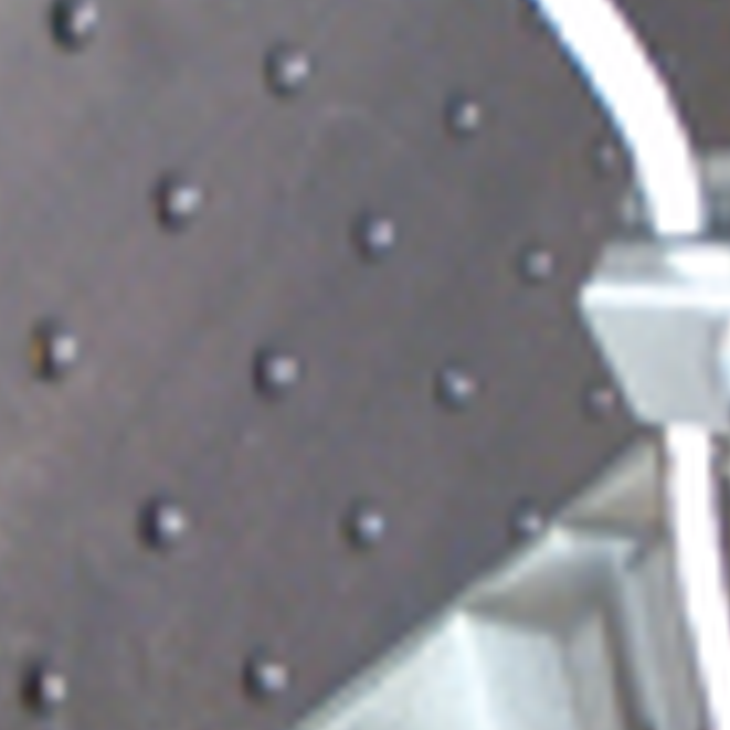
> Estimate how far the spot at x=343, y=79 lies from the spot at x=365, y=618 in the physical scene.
2.6 inches
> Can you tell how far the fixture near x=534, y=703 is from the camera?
7.1 inches
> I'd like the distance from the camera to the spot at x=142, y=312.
6.4 inches
